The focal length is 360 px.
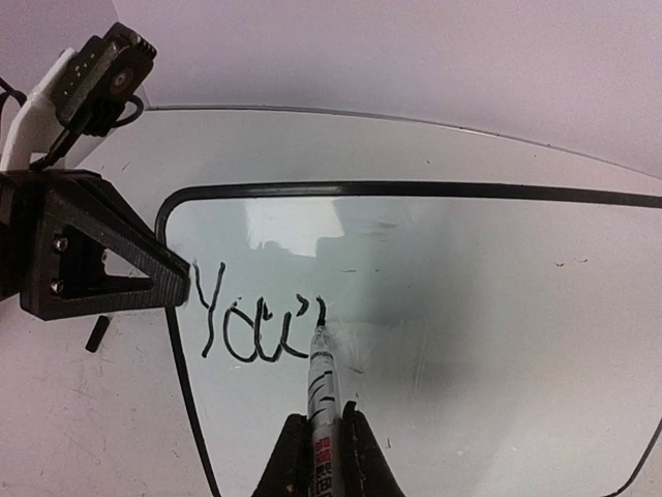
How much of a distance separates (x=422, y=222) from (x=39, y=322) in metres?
0.461

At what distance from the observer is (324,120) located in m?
0.559

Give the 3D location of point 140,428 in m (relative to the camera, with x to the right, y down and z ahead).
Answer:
(-0.163, 0.157, 0.261)

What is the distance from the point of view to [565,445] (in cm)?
15.1

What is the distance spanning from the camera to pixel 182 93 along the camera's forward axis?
27.92 inches

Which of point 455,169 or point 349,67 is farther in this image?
point 349,67

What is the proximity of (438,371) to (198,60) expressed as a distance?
0.719m

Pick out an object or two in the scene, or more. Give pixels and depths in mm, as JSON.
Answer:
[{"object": "white-barrelled marker pen", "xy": [321, 377], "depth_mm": 110}, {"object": "black lettering", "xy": [249, 323], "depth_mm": 152}]

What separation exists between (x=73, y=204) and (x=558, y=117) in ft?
2.018

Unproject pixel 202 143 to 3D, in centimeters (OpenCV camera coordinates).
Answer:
(-20.4, -18.0, 55.8)

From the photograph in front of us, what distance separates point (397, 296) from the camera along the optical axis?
14.1 cm

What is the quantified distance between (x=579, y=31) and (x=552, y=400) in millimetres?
495

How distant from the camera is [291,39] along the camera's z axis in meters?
0.537

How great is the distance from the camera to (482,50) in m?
0.435

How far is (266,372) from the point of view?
6.23 inches

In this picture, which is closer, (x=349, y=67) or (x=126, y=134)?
(x=349, y=67)

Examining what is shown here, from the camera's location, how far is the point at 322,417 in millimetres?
87

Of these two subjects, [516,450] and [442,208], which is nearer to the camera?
[442,208]
